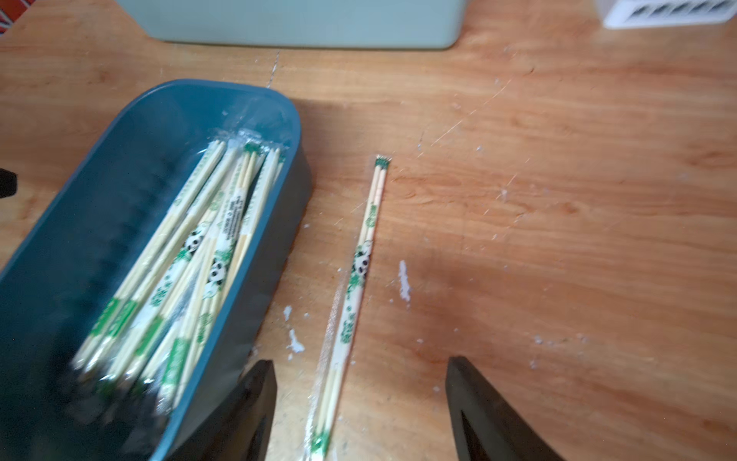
Which direction, left or right, aligns the end effector with the shallow dark blue plastic tray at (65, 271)?

Left.

The shallow dark blue plastic tray: still ahead of the fingertips after they advance 20cm in the direction they face? Reply YES or NO.

NO.

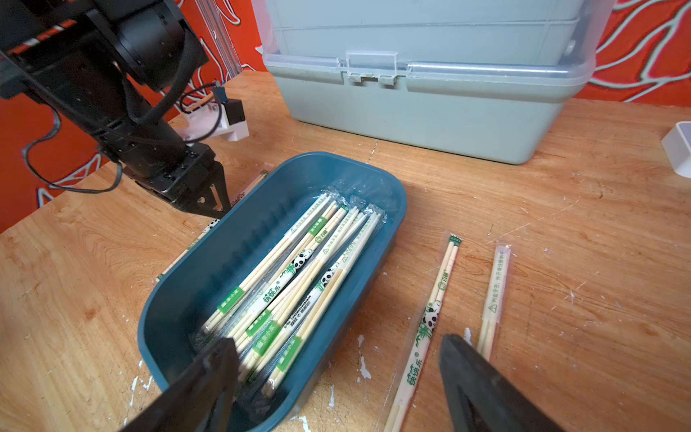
Which direction, left or right, aligns the end effector with the storage box at (457, 77)?

Right.

The storage box at (457, 77): still ahead of the fingertips after they advance 12cm in the direction they face? Reply YES or NO.

YES.

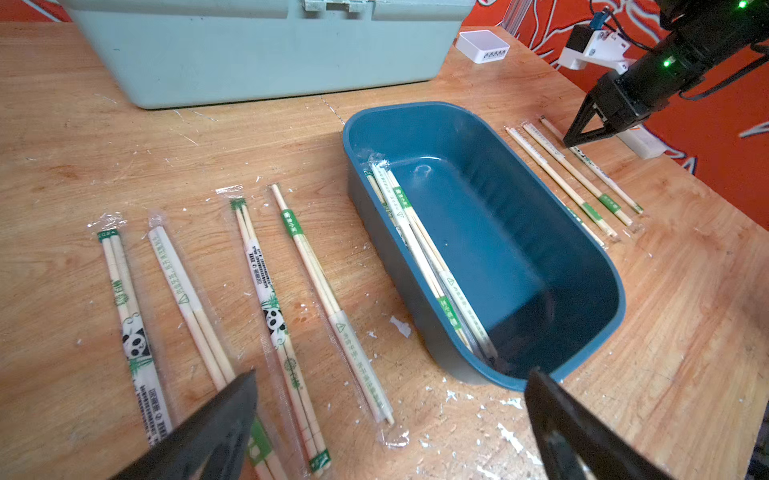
Which direction, left or right, aligns the end effector with the shallow dark blue plastic tray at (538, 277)?

Right.

The shallow dark blue plastic tray: still ahead of the fingertips after they advance 10cm in the direction they face? Reply YES or NO.

YES.

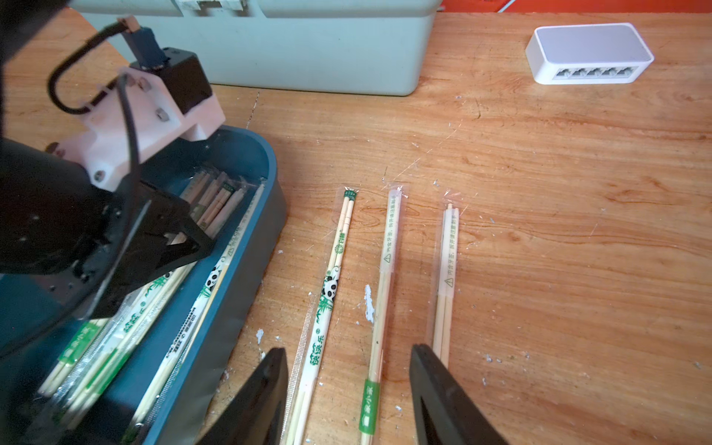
Which direction, left or right, aligns the end effector with the shallow dark blue plastic tray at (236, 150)?

Left.

The shallow dark blue plastic tray: still ahead of the fingertips after they advance 10cm in the direction they face? Reply YES or NO.

YES.

